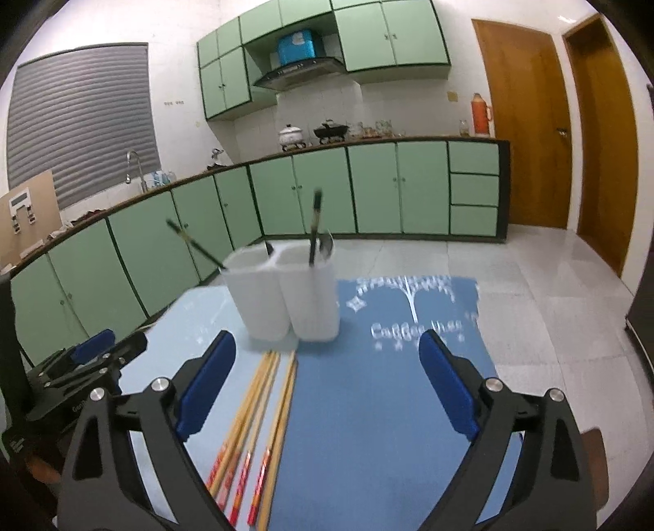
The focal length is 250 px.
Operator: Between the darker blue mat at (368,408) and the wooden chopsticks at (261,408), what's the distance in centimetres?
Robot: 11.9 centimeters
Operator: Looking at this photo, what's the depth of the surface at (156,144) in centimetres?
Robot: 164.4 centimeters
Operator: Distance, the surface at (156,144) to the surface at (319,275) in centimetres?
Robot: 231.4 centimeters
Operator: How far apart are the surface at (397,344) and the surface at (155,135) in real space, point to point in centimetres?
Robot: 244.7 centimeters
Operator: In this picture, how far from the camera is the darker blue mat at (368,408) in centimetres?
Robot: 23.5 centimeters
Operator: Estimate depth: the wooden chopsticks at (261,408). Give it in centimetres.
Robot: 24.5 centimeters
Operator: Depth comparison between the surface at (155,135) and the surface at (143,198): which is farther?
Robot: the surface at (155,135)
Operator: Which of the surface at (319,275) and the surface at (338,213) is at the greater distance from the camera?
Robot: the surface at (338,213)
